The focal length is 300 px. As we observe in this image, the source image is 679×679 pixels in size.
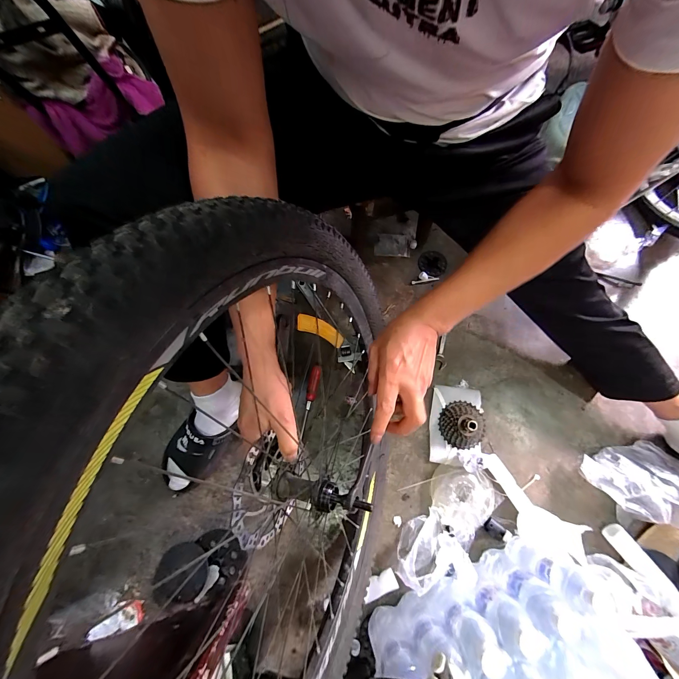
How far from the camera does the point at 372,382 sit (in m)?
0.40

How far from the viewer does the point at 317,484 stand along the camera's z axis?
0.35m

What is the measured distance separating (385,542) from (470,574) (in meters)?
0.17

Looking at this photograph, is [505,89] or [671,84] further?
[505,89]

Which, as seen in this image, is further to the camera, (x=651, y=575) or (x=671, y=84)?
(x=651, y=575)

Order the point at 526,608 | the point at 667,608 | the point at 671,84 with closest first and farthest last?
1. the point at 671,84
2. the point at 526,608
3. the point at 667,608

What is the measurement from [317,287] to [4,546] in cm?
31.4

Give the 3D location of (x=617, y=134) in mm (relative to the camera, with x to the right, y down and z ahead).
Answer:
(246, -182, 262)

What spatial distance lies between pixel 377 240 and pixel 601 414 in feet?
2.30

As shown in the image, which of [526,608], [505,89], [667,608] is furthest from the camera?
[667,608]

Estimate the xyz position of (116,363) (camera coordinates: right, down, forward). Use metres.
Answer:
(-0.106, 0.011, 0.140)

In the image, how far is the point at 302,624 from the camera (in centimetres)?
58.7

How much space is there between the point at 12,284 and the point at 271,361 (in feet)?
2.81

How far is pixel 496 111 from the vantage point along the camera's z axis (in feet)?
1.24

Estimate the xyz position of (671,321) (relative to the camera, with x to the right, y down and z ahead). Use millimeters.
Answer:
(1417, -79, 1264)

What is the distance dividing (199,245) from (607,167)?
1.224ft

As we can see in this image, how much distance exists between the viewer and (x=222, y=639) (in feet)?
1.50

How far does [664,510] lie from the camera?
59.2 cm

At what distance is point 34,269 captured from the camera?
2.661 feet

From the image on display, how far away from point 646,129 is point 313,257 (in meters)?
0.31

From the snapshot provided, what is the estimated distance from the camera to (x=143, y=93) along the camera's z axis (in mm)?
526

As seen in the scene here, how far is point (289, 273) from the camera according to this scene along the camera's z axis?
307mm

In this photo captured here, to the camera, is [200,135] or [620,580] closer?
[200,135]
